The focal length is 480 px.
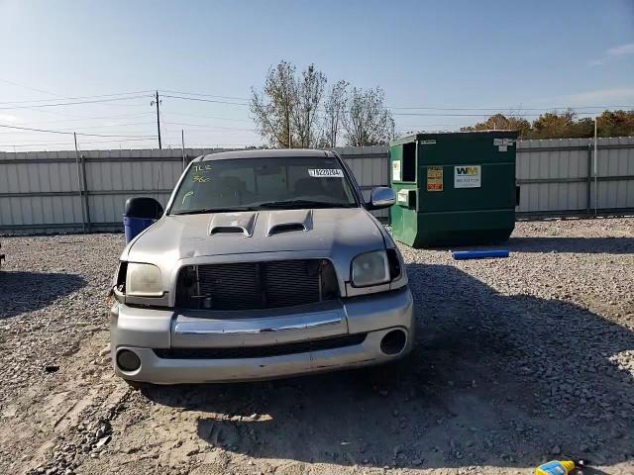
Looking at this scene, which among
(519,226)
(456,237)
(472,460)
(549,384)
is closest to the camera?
(472,460)

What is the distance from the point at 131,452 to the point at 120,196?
1350 centimetres

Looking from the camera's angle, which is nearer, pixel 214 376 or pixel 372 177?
pixel 214 376

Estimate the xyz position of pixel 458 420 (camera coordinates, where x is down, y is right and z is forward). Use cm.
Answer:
(116, 90, 307)

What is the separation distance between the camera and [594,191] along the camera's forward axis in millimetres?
14602

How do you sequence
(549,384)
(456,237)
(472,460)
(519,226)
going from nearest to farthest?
(472,460) < (549,384) < (456,237) < (519,226)

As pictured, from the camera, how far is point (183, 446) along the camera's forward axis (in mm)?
2898

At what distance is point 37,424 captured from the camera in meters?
3.23

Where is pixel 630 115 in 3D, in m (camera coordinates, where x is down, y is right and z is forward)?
(-8.49, 21.76, 33.50)

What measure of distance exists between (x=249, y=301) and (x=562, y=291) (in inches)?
174

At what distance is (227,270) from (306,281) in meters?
0.50

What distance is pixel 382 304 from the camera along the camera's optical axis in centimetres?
297

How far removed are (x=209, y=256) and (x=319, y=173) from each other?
72.9 inches

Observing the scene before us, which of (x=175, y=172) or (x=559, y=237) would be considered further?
(x=175, y=172)

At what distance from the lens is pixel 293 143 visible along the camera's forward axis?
2727 centimetres

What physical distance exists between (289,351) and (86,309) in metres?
4.15

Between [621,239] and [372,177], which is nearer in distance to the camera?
[621,239]

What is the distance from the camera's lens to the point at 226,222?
3.57m

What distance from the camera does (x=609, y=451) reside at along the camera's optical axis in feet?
8.75

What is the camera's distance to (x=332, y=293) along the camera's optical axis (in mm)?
3072

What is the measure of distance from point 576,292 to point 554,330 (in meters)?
1.56

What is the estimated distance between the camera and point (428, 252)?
362 inches

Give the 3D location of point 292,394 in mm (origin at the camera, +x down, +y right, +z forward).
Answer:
(1131, -175, 3477)
